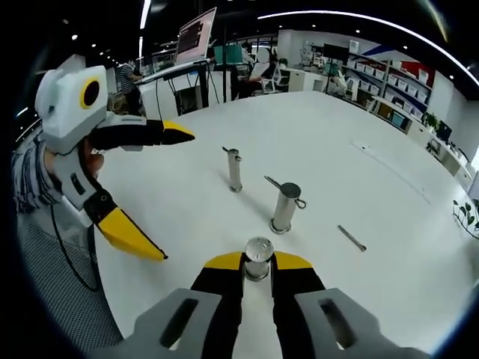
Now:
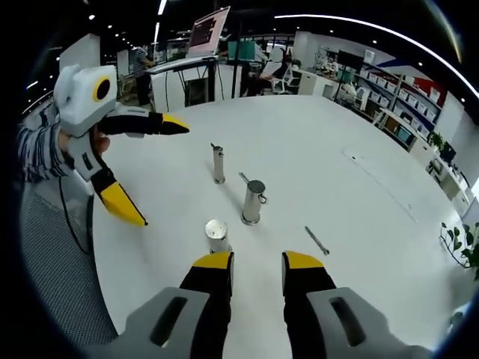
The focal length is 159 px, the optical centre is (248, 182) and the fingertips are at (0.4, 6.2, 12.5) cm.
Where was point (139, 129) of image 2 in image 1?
[137, 140]
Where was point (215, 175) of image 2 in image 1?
[230, 183]
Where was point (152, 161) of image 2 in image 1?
[155, 176]
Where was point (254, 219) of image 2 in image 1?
[285, 227]
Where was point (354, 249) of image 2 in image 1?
[386, 240]
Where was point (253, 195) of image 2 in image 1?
[288, 200]
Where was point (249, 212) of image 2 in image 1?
[281, 219]
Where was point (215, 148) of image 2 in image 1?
[230, 151]
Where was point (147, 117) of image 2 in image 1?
[145, 126]
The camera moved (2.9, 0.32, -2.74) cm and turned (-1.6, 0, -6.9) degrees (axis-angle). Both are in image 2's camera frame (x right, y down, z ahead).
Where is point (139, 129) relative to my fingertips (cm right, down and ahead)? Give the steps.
In image 1: (137, 140)
Lens distortion: too large to triangulate
Depth by eye: about 17.1 cm
Right of the camera: about -15.0 cm
Down from the camera: about -7.5 cm
Offset = (right, down, depth) - fingertips = (-15.0, -7.5, 17.1) - (0.4, 6.2, 12.5) = (-15.4, -13.7, 4.6) cm
Would the fingertips close on that exact spot? no
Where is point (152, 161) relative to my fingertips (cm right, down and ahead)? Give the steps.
In image 1: (155, 176)
Lens distortion: too large to triangulate
Depth by eye: about 27.3 cm
Right of the camera: about -19.3 cm
Down from the camera: about -4.2 cm
Offset = (right, down, depth) - fingertips = (-19.3, -4.2, 27.3) - (0.4, 6.2, 12.5) = (-19.7, -10.4, 14.8) cm
Would the fingertips close on that exact spot? no
